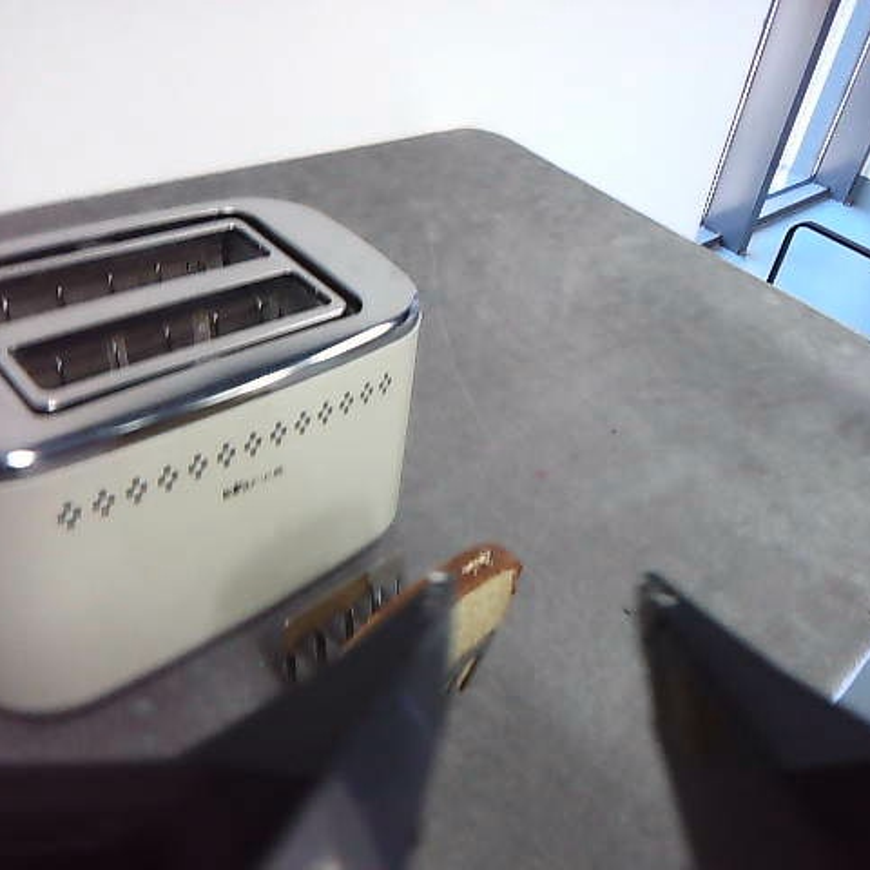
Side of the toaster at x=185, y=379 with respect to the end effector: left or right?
left
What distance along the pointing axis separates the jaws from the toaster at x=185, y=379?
0.22 m
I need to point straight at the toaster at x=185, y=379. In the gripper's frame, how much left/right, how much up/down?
left by 0.15 m, then down by 0.03 m
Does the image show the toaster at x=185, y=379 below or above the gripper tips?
above
